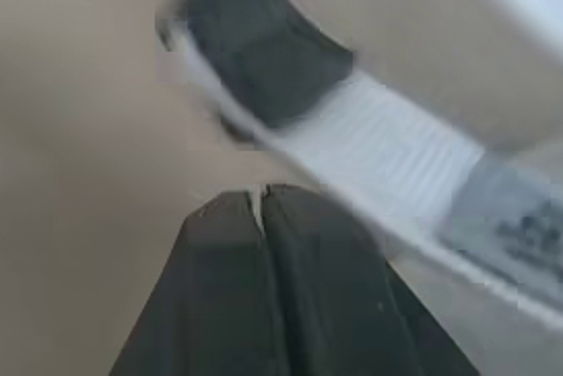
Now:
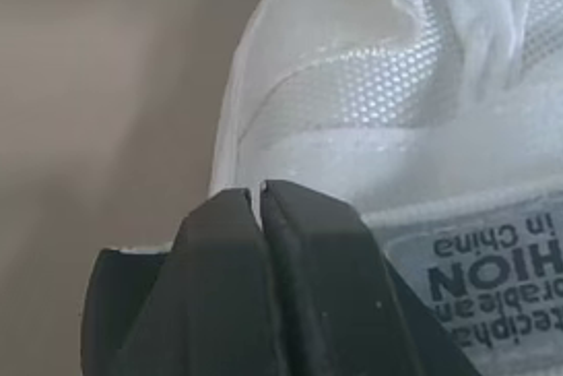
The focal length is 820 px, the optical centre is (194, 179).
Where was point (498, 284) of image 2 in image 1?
moved
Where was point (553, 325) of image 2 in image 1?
moved
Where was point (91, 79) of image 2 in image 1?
hidden
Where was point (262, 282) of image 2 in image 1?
on the gripper
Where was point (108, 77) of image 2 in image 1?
hidden
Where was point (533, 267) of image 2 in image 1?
moved
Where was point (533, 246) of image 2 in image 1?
moved
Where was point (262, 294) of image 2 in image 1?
on the gripper
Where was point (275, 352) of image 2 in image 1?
on the gripper
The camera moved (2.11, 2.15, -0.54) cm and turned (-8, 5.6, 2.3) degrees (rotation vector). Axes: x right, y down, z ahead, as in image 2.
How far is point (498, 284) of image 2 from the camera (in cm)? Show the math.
Same point in image 1: it moved, so can't triangulate
Estimated depth ≈ 8.6 cm
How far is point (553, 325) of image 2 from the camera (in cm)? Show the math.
Same point in image 1: it moved, so can't triangulate
Estimated depth ≈ 8.3 cm
